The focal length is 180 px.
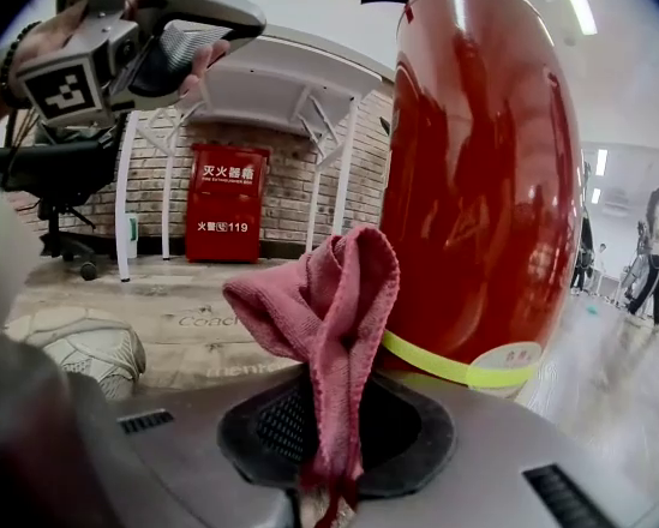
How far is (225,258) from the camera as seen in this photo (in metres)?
0.774

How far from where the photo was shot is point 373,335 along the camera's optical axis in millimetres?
90

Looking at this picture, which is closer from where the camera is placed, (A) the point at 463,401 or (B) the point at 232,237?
(A) the point at 463,401

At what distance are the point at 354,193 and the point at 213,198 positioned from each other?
31.94 inches

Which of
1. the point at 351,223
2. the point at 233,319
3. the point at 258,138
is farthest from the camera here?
the point at 351,223

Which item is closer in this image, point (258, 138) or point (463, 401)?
point (463, 401)

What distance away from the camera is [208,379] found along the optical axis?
0.619 feet

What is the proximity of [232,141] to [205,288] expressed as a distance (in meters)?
0.820

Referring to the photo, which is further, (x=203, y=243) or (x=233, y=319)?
(x=203, y=243)

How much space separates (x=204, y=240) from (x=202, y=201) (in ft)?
0.563

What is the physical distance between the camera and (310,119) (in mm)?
734

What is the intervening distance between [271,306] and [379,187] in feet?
4.175

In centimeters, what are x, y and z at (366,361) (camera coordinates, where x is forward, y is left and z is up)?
(8.4, -1.9, -5.0)

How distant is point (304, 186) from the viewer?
101.9 centimetres

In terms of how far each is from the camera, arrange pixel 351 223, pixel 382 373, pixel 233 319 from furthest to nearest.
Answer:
pixel 351 223, pixel 233 319, pixel 382 373

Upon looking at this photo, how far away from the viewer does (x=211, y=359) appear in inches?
8.94

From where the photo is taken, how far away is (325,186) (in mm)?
1066

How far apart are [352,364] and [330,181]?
112.7 cm

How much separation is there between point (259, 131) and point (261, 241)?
61.7cm

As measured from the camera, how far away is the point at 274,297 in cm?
10.1

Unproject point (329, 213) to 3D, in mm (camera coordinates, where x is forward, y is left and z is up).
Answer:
(1113, 2, 317)

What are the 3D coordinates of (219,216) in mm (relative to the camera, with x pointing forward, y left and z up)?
(729, 484, 209)

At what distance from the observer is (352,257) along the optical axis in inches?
3.69
